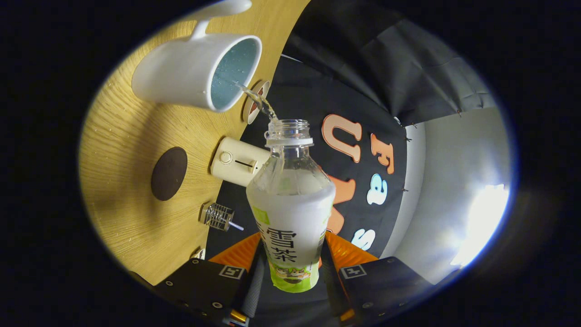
how far away is the point at (342,231) from the camera in this shot
Answer in millimeters. Leave out the unit.

714

The point at (342,231) and the point at (245,200): distance? Answer in millimeters. Leave out the unit.

536

In this picture, how far from the camera is the point at (278,226)? Answer in millimeters. Leave out the unit.

83

quick q: the point at (271,201) under 32 millimeters from the cam?

nope

how far the point at (278,226) from the point at (344,203)
Answer in millimeters. Leave out the unit.

719

How far from the camera would you say the point at (245,200) is? Answer in millimeters. Leave out the unit.

566

